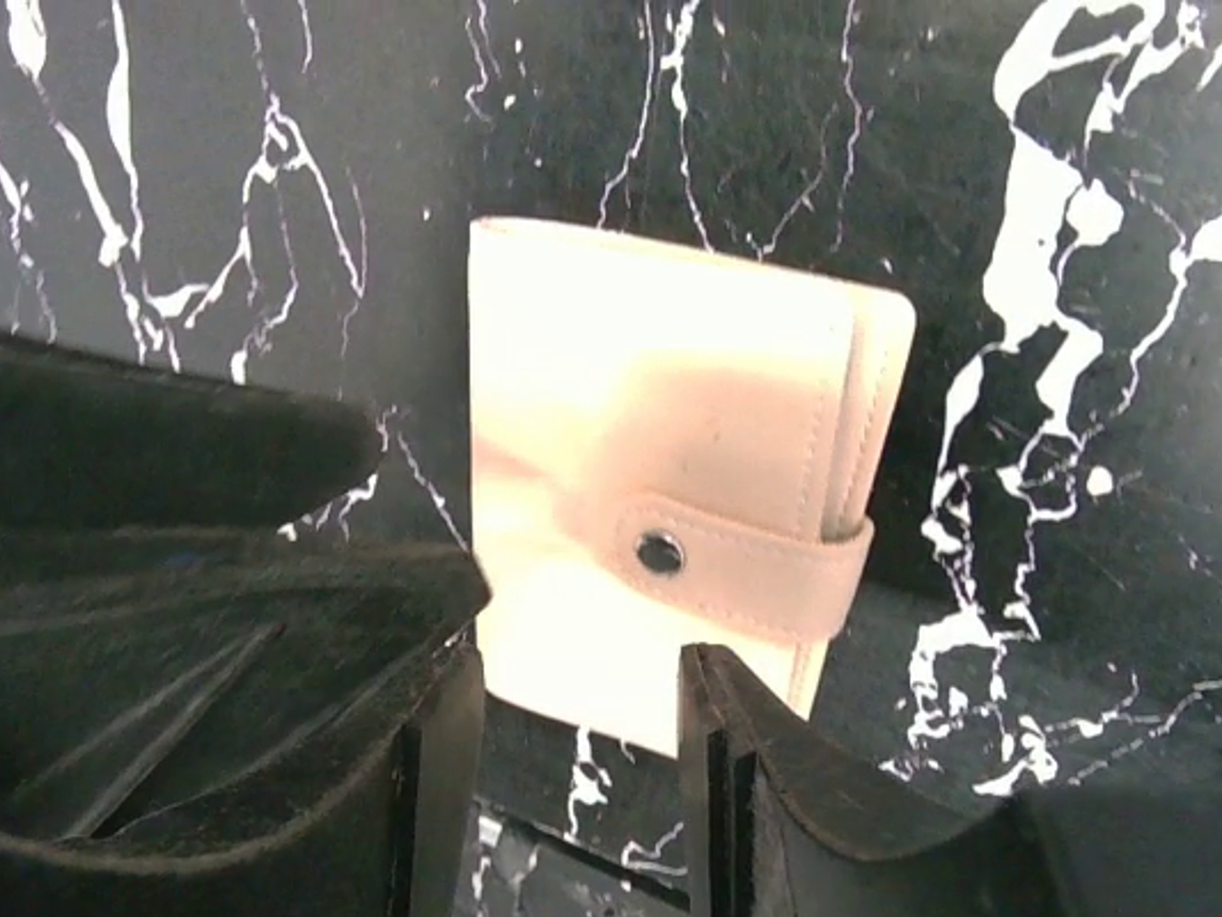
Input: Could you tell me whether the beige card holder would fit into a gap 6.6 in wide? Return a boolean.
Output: True
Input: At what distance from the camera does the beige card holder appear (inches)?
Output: 6.1 in.
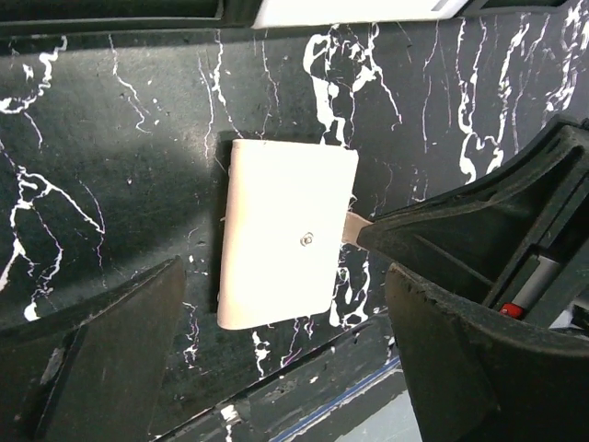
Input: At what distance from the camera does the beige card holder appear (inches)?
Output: 7.7 in.
